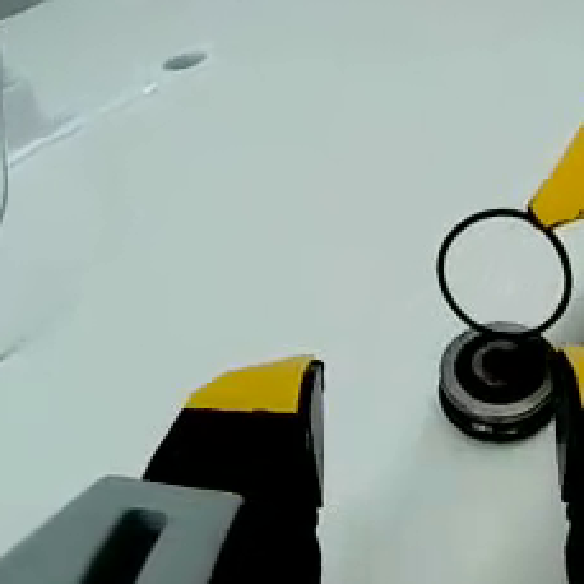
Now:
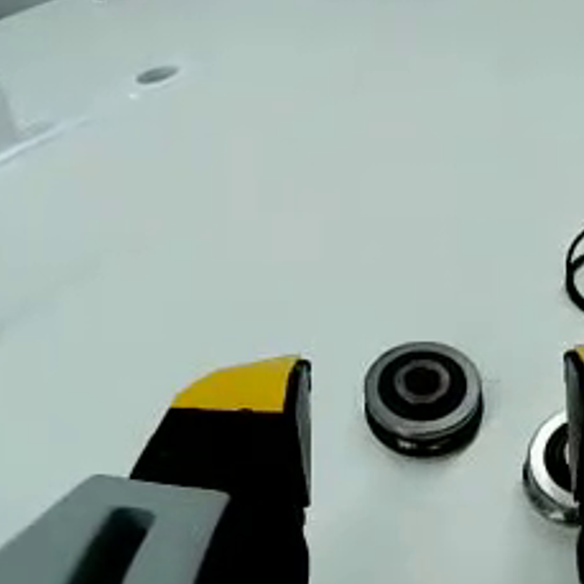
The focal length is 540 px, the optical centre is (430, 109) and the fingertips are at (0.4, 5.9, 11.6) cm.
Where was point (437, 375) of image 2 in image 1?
[514, 356]
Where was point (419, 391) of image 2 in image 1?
[496, 373]
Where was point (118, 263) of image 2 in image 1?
[154, 256]
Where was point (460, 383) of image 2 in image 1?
[538, 365]
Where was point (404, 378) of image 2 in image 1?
[481, 360]
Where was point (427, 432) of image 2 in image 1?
[505, 415]
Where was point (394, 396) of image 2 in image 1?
[471, 378]
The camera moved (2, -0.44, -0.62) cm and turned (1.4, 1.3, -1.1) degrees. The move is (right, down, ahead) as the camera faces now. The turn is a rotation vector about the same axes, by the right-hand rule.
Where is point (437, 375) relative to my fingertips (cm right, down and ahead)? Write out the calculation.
In image 1: (514, 356)
Lens distortion: too large to triangulate
Estimated depth: about 17.6 cm
Right of the camera: about 0.2 cm
Down from the camera: about 9.5 cm
Offset = (right, down, depth) - fingertips = (0.2, 9.5, 17.6) - (0.4, 5.9, 11.6) = (-0.2, 3.6, 6.0) cm
Between the fingers? no
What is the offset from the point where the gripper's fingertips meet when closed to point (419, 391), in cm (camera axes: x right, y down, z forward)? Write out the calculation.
In image 1: (496, 373)
Lens distortion: too large to triangulate
Estimated depth: about 17.0 cm
Right of the camera: about -0.4 cm
Down from the camera: about 9.8 cm
Offset = (right, down, depth) - fingertips = (-0.4, 9.8, 17.0) - (0.4, 5.9, 11.6) = (-0.8, 3.9, 5.4) cm
Between the fingers? no
